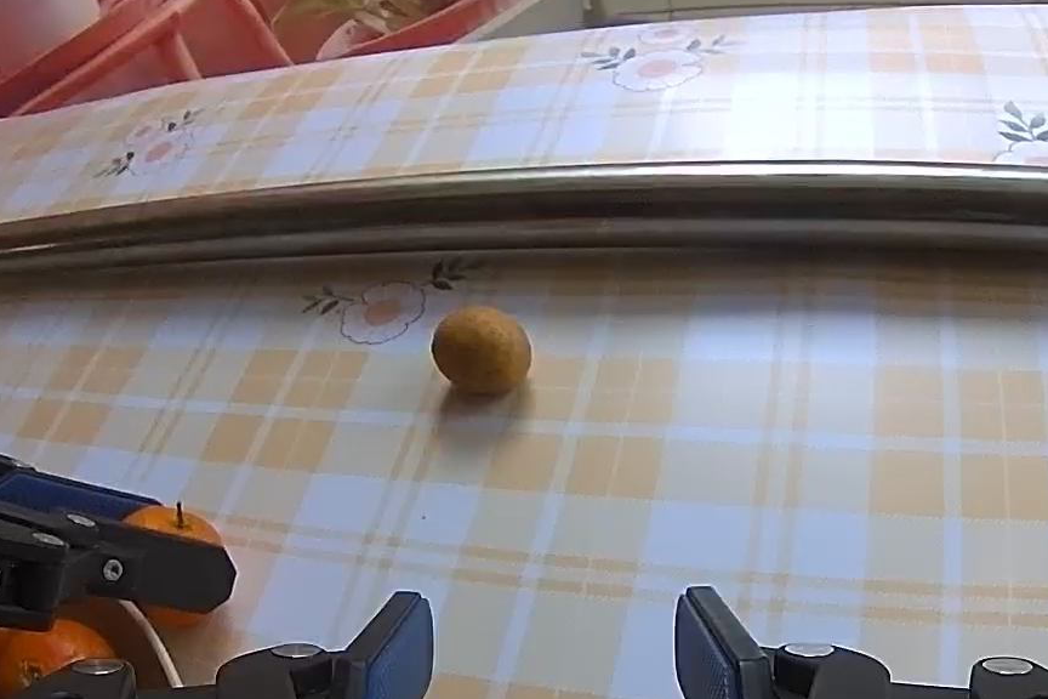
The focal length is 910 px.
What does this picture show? A robot gripper faces a small round brown item on a plaid, flower-patterned surface, with orange fruits partly hidden behind another gripper at the lower left.
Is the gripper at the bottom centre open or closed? It's open.
how wide is the brown round fruit at (480, 351), more than 2 inches? Yes or no? No
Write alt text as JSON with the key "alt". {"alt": "Round brown item on a plaid floral surface, seen from a robot gripper, with orange fruits at lower left"}
